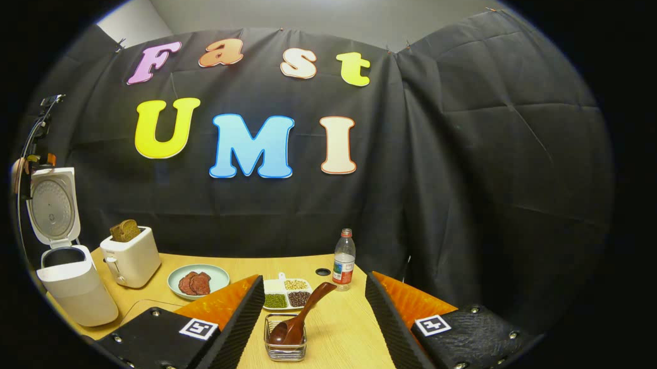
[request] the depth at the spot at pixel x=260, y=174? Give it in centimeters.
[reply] 80.8
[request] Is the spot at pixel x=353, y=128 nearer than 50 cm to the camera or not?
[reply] no
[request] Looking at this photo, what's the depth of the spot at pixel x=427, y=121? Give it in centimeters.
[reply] 87.7
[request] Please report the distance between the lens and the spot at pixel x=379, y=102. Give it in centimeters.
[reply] 97.1
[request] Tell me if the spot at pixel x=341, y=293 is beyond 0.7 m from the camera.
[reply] no
